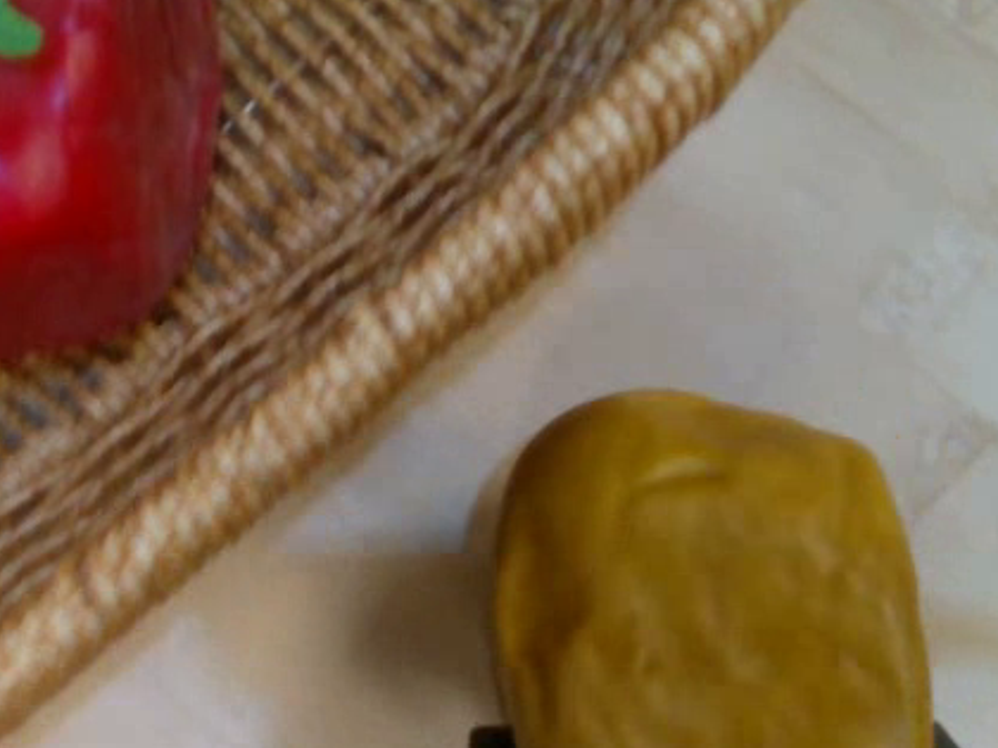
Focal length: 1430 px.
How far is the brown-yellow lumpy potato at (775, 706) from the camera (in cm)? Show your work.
Actual size: about 4.6 cm
Edges: (507, 706), (930, 706)
Size in pixels = 930 - 507 = 423 px
Distance from the camera = focal length * actual size / size in pixels = 1430 * 4.6 / 423 = 15.6 cm
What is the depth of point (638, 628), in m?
0.158
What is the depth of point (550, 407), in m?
0.235
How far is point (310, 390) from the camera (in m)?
0.160
